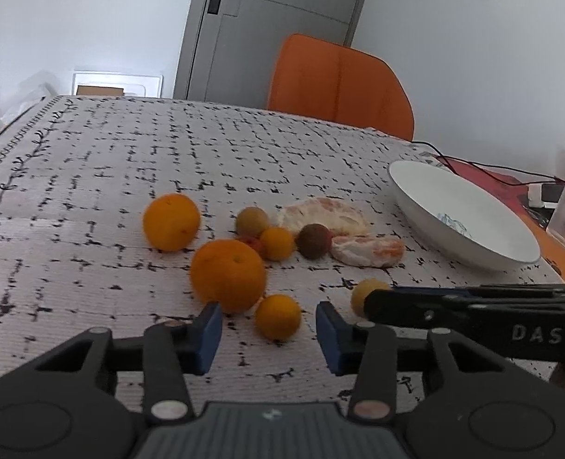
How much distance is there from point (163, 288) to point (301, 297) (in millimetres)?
85

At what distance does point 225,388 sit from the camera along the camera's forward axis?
0.487 ft

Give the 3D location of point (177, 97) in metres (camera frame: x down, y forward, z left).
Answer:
(-0.670, 1.595, 0.526)

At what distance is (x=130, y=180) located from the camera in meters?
0.267

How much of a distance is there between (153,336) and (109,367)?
16 mm

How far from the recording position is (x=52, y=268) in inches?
6.70

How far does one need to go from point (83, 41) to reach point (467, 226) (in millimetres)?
1733

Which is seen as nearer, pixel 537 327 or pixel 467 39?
pixel 537 327

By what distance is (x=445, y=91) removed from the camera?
3.723ft

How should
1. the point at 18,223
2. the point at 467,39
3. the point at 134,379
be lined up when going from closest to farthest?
1. the point at 134,379
2. the point at 18,223
3. the point at 467,39

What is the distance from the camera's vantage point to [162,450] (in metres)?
0.046

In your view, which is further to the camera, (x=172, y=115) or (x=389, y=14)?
(x=389, y=14)

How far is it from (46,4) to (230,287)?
1794 mm

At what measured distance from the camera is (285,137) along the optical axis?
18.30 inches

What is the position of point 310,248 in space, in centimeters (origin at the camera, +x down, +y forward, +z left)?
(1.4, 24.8, -2.0)

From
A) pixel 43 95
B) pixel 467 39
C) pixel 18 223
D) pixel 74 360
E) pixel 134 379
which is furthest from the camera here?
pixel 43 95

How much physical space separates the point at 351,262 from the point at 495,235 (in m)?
0.244

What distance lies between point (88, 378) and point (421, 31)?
157.9 cm

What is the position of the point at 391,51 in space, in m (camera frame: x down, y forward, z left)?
(-0.832, 1.402, -0.517)

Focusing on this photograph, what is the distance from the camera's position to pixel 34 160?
259 mm

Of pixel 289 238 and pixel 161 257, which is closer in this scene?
pixel 161 257

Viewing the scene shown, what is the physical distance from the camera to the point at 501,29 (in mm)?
847

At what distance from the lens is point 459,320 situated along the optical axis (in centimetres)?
11.8
